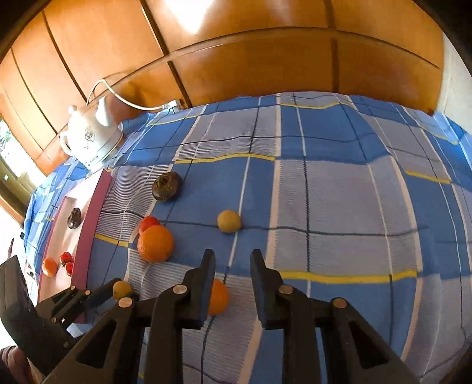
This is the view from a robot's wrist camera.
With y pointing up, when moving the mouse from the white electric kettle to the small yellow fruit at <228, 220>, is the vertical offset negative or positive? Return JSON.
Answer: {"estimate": "negative"}
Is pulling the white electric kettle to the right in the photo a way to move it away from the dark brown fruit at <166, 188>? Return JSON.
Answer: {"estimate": "no"}
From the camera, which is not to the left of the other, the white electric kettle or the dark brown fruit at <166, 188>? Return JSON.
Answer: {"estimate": "the dark brown fruit"}
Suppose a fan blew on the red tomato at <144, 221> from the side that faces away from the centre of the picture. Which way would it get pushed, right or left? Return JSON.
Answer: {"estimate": "right"}
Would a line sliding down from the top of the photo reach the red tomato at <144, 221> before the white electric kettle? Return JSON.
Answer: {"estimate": "no"}
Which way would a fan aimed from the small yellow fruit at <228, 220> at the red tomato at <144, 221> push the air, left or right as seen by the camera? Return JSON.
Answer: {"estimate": "left"}
